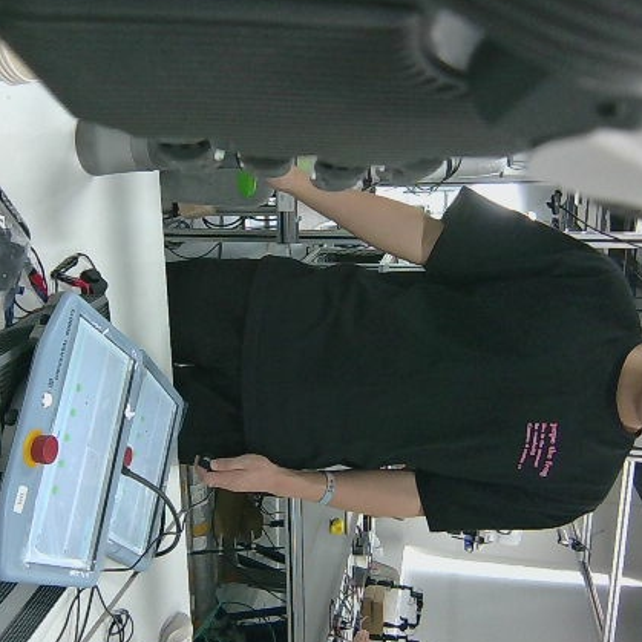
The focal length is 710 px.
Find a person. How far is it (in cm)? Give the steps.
Pixel: (435, 377)
Edges: (442, 530), (482, 197)
Apparent span = sqrt((482 - 442)**2 + (530 - 197)**2) = 335 px
Actual span ~ 54.1 cm
Distance = focal length * actual span / apparent span = 710 * 54.1 / 335 = 114.7 cm
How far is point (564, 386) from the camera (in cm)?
105.2
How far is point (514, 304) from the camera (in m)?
1.073
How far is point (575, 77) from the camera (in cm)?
7.4
